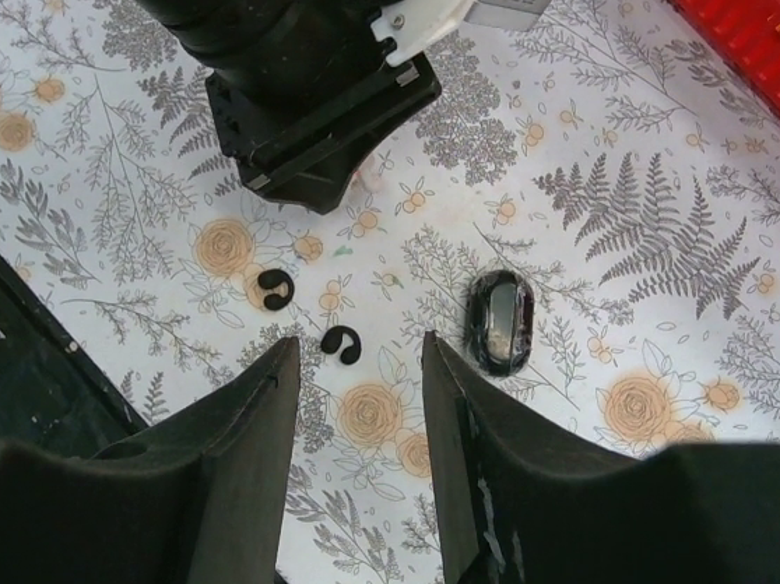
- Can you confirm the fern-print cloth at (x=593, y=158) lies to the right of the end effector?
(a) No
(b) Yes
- (b) Yes
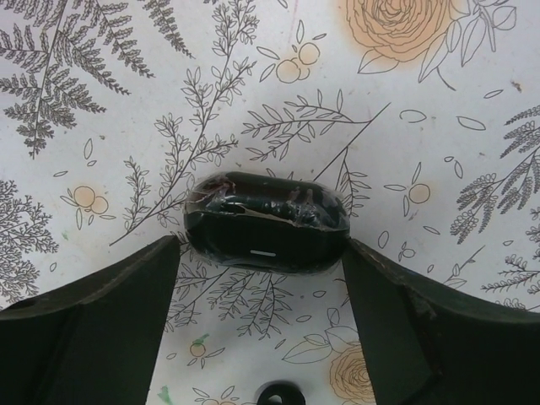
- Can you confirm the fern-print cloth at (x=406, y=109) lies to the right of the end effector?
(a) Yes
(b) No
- (a) Yes
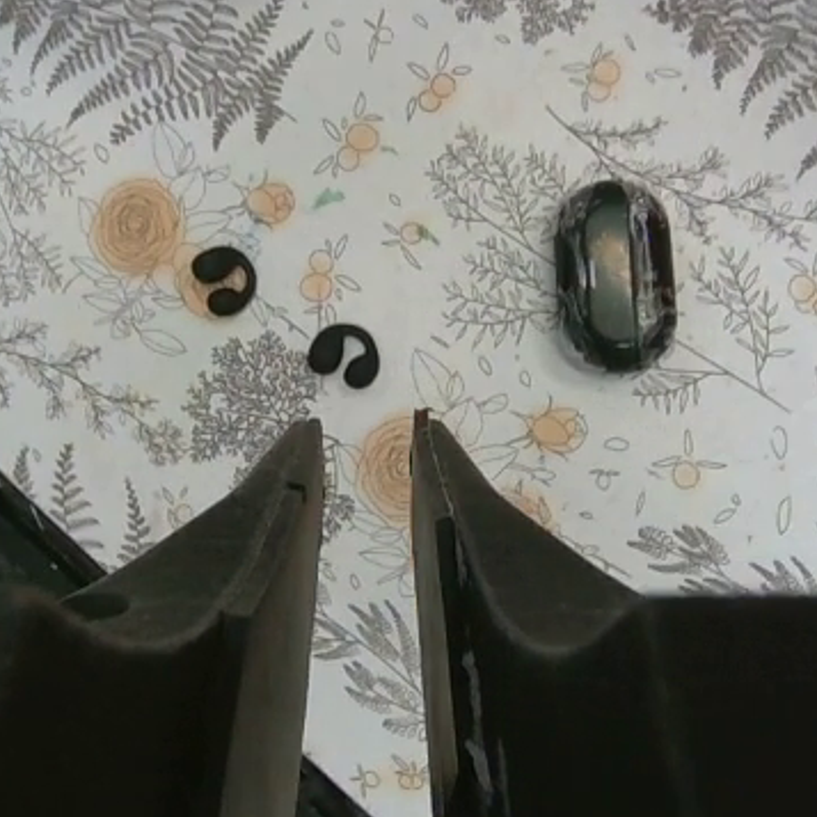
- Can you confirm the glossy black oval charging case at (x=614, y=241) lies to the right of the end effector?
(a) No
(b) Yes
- (b) Yes
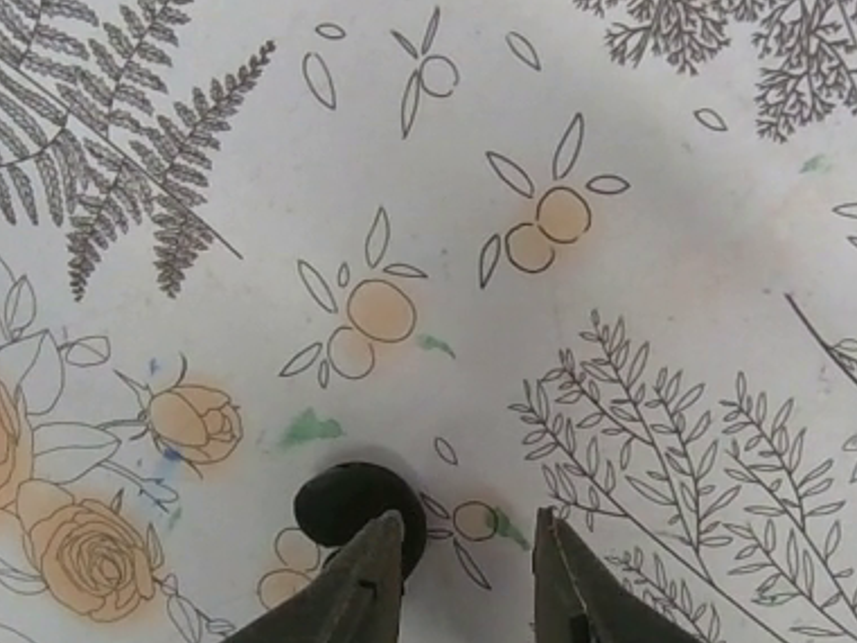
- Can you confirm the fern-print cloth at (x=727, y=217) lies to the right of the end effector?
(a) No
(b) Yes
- (b) Yes
